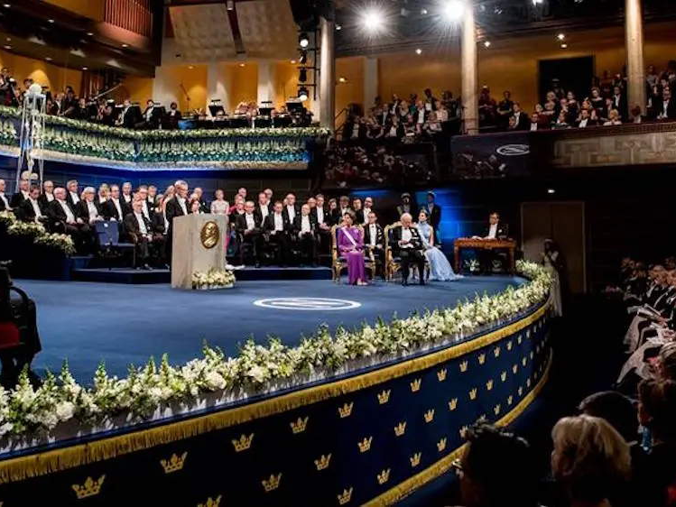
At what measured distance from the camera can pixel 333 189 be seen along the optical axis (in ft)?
49.2

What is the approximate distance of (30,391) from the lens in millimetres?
2097

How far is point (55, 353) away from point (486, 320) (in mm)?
3193

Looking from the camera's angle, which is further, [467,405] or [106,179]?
[106,179]

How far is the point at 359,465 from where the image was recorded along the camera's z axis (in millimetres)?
3459

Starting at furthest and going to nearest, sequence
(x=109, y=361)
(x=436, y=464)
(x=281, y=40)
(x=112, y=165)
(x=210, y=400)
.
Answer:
(x=281, y=40)
(x=112, y=165)
(x=436, y=464)
(x=109, y=361)
(x=210, y=400)

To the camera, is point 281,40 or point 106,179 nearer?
point 106,179

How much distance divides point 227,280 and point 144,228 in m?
3.25

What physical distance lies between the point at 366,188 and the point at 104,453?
12.8 meters

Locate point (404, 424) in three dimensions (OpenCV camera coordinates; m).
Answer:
(0.41, 1.06, 3.90)

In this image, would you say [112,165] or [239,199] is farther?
[112,165]

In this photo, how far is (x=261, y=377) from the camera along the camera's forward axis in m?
2.82

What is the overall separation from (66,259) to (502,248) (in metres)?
8.46

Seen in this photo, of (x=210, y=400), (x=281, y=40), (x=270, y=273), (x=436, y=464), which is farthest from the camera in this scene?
(x=281, y=40)

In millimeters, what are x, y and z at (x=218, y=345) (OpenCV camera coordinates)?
(-749, 579, 3874)

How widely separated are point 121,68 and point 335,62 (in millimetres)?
6693

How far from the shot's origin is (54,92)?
19.0 m

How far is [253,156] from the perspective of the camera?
15290mm

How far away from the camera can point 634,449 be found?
220 centimetres

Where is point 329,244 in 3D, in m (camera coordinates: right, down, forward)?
(-0.17, -0.19, 12.52)

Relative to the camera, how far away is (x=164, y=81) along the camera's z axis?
66.1ft

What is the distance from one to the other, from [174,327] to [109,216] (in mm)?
7286

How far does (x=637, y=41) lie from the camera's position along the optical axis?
14.3 m
